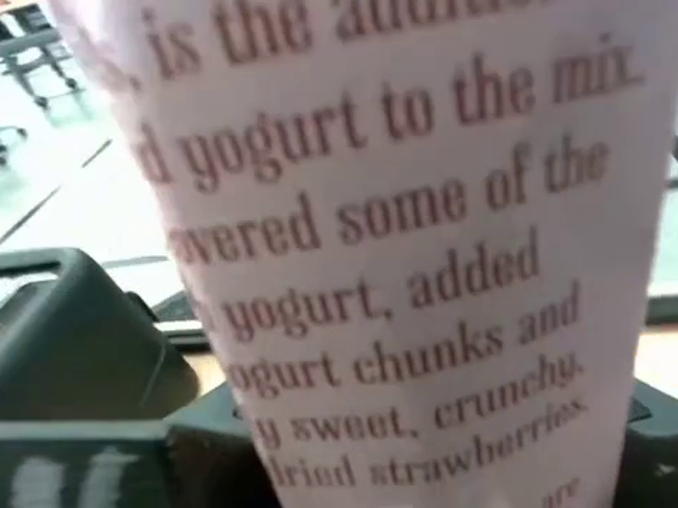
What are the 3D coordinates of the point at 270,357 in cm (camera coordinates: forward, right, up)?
(4.8, -0.7, -1.1)

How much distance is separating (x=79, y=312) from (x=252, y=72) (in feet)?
1.108

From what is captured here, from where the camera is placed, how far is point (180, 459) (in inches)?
1.62

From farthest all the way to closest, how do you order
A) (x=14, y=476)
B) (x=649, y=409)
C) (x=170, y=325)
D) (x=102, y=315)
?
(x=170, y=325), (x=102, y=315), (x=649, y=409), (x=14, y=476)

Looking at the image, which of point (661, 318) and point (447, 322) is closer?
point (447, 322)

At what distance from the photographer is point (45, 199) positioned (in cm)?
270.6

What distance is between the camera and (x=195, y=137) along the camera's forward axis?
0.039 m

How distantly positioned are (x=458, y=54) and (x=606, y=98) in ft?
0.045

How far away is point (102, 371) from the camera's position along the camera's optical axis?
0.331 meters

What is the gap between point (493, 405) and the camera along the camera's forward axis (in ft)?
0.160

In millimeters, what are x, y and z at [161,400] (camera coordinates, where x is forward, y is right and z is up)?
(384, -145, -120)

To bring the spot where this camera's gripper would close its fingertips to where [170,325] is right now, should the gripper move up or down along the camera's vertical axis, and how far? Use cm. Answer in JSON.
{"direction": "down", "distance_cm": 6.0}

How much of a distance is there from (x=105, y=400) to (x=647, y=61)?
1.205 ft

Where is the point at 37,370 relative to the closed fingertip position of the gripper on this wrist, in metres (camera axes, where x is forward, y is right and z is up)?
(0.178, -0.199, -0.051)

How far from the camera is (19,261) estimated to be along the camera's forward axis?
370mm

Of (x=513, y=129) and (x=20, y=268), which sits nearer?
(x=513, y=129)

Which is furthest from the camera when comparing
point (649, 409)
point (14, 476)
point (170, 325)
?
point (170, 325)

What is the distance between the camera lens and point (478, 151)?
3.9cm

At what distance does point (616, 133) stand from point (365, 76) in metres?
0.023

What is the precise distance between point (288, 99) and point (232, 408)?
0.044 meters

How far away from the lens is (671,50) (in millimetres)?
37

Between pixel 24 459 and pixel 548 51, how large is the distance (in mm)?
52

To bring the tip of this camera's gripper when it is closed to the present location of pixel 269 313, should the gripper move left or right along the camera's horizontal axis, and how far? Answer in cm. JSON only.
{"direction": "left", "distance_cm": 2.5}

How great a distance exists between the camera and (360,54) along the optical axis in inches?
1.43

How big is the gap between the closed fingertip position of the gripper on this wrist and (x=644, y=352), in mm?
340

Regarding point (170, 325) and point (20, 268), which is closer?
point (20, 268)

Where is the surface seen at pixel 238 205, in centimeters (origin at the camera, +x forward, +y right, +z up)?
(4.1, -0.9, 0.4)
